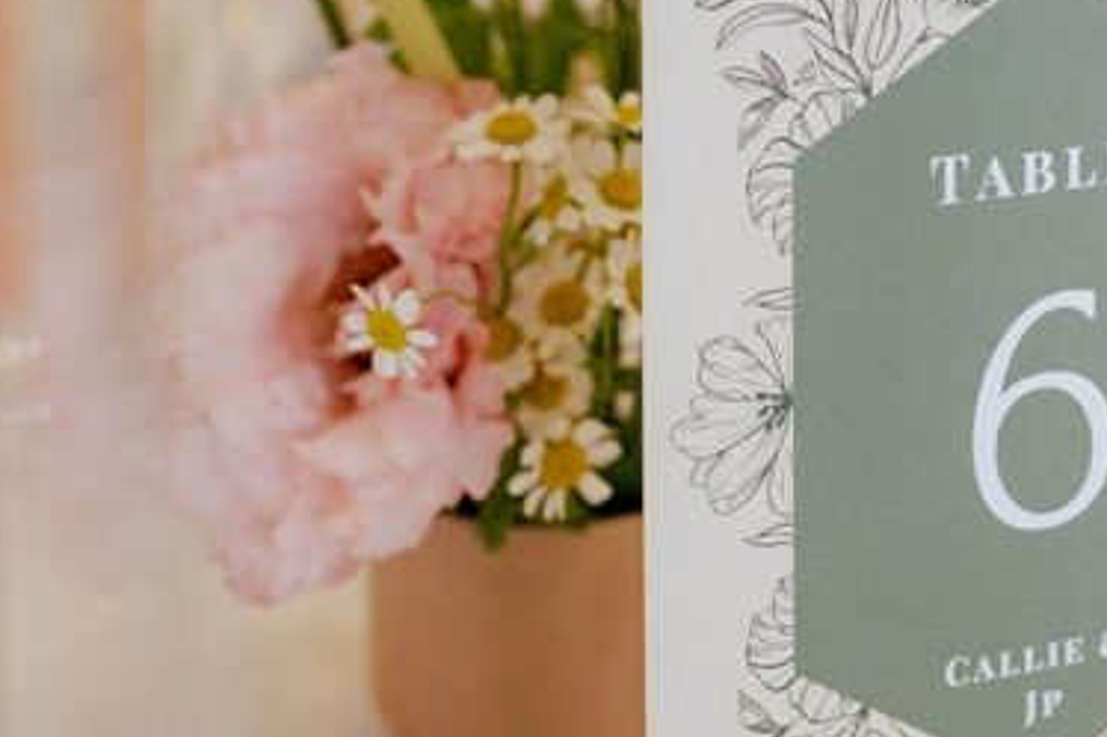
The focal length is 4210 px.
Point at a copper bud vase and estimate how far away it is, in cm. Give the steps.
Pixel: (513, 652)
Opposite edges: (368, 608), (640, 691)
Size in the image = sqrt((640 - 368)^2 + (691 - 608)^2) = 284 px
Physical size: about 4.7 cm
Depth = focal length * physical size / size in the image = 4210 * 4.7 / 284 = 69.7 cm
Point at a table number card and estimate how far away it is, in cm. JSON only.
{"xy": [1001, 350], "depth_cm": 62.3}
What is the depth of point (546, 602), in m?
0.682
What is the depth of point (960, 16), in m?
0.617
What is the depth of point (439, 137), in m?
0.655
